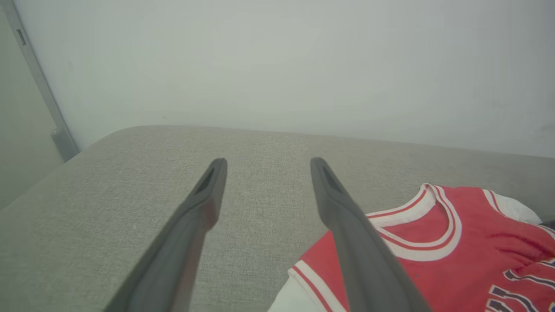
Determine whether the point at (448, 250) is positioned at a distance of less than 4 inches from the camera.
A) No B) Yes
Answer: A
Could you estimate how far the point at (157, 164) is from the camera?
A) 25 inches B) 13 inches
Answer: B
Compute the depth of the point at (105, 63) in camera coordinates.
A) 13 inches B) 35 inches C) 8 inches D) 21 inches
Answer: D
What's the camera's distance to the point at (193, 73)?
A) 31 inches B) 21 inches C) 15 inches
Answer: B
